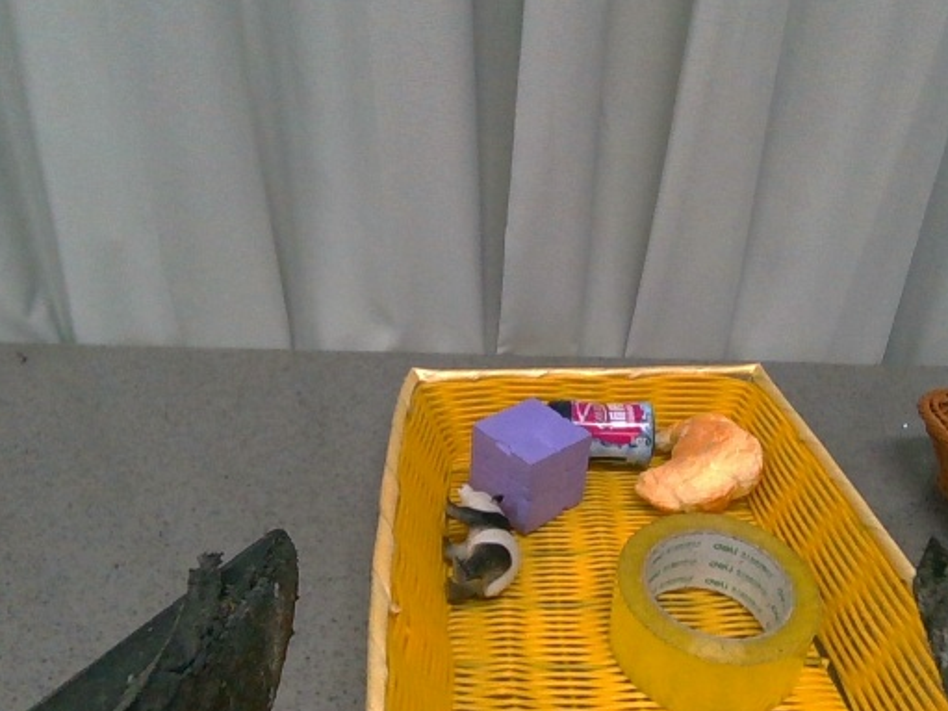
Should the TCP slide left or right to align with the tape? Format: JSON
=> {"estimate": "right"}
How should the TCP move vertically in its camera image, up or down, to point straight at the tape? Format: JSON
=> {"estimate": "down"}
